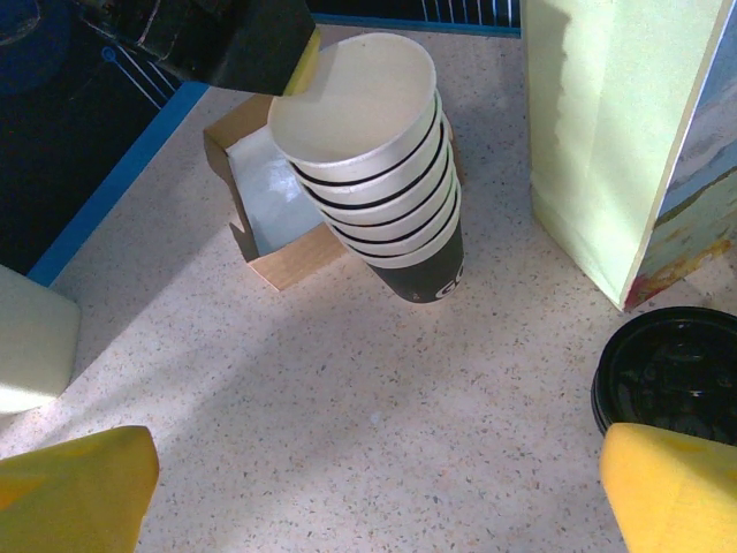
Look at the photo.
| the pale green paper bag seen at (x=610, y=138) camera distance | 22.0 cm |
| sensor-to-point (x=119, y=202) distance | 58.7 cm |
| deeper of point (x=100, y=411) and point (x=401, y=135) | Point (x=100, y=411) |
| distance camera to point (x=485, y=331) | 35.3 cm |
| viewer distance to point (x=622, y=169) | 22.6 cm |
| point (x=386, y=461) camera depth | 33.3 cm |
| point (x=342, y=136) depth from viewpoint | 24.1 cm |
